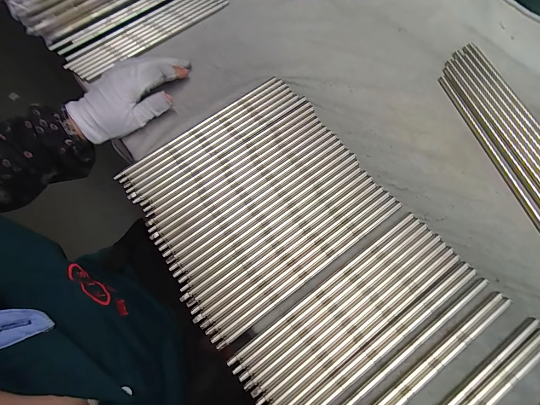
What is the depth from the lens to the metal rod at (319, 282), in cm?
28.2
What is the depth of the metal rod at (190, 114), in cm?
35.4
